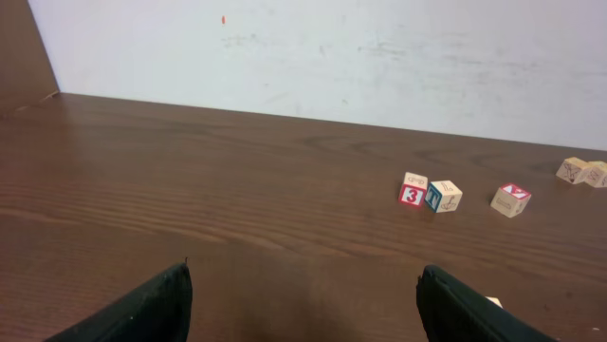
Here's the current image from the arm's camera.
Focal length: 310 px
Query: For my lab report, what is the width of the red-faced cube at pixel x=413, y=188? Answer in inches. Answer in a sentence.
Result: Width-wise, the red-faced cube at pixel x=413, y=188 comes in at 1.1 inches.
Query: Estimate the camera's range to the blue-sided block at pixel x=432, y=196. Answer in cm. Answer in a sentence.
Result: Seen from the camera, the blue-sided block at pixel x=432, y=196 lies at a depth of 38.7 centimetres.
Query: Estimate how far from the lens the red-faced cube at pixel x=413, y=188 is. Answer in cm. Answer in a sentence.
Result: The red-faced cube at pixel x=413, y=188 sits 38.5 centimetres from the camera.
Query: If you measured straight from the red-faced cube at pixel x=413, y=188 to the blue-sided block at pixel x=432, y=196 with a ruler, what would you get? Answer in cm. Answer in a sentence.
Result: In the real scene, the red-faced cube at pixel x=413, y=188 and the blue-sided block at pixel x=432, y=196 are separated by 2.6 centimetres, point to point.
